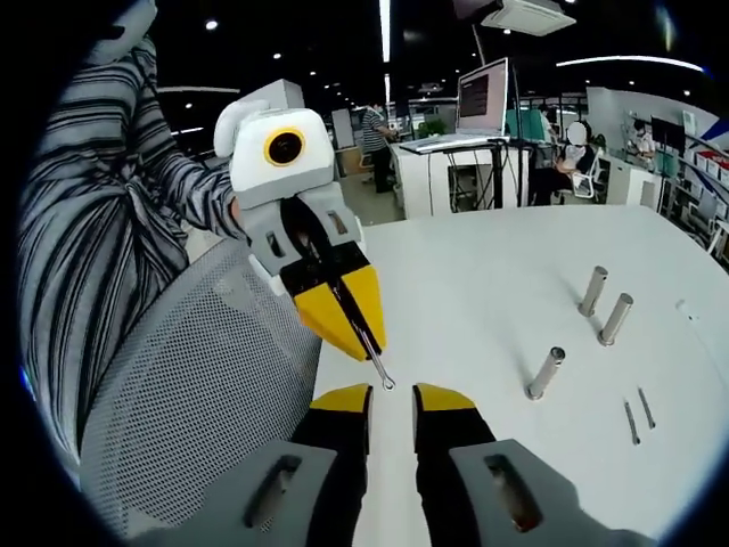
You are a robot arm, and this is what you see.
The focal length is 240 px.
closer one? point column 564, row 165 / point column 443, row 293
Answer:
point column 443, row 293
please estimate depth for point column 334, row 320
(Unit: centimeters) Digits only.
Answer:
12.2
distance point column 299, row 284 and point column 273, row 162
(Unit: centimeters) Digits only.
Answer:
8.1
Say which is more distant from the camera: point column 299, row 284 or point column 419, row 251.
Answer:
point column 419, row 251
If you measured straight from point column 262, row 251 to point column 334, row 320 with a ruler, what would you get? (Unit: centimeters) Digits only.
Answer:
6.5
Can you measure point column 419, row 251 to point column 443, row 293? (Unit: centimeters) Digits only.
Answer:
12.6
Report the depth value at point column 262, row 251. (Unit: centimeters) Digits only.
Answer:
13.7
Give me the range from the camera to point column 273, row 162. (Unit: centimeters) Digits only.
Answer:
13.1
